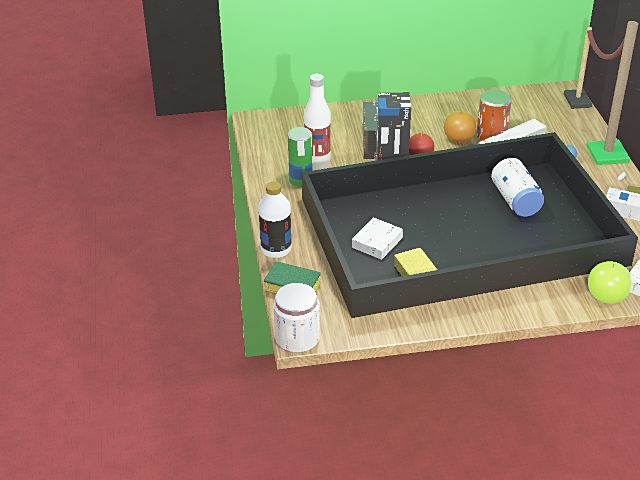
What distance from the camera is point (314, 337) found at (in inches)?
78.77

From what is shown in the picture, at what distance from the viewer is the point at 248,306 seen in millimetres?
3086

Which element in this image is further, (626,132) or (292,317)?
(626,132)

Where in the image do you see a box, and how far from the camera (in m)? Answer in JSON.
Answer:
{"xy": [393, 125], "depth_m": 2.350}

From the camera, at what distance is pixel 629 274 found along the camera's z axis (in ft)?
6.823

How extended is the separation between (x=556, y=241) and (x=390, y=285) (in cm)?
42.5

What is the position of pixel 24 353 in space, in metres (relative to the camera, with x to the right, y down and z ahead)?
(-0.895, 0.344, 3.232)

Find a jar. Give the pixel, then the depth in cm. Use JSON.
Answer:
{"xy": [517, 187], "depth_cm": 229.1}

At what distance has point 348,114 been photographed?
2.656 m

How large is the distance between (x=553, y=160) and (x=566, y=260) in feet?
1.289

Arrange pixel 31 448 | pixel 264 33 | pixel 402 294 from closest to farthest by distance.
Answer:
pixel 402 294, pixel 264 33, pixel 31 448

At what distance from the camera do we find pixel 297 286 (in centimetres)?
199.3

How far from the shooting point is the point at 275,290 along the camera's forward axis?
2134 millimetres

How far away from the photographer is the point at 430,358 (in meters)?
3.201

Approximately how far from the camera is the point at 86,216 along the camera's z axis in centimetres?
375.7

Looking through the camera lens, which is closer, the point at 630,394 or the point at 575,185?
the point at 575,185

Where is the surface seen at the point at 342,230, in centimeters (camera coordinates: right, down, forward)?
(4.8, -2.0, 229.1)

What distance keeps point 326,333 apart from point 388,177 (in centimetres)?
48.9

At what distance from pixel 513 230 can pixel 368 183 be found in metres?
0.340
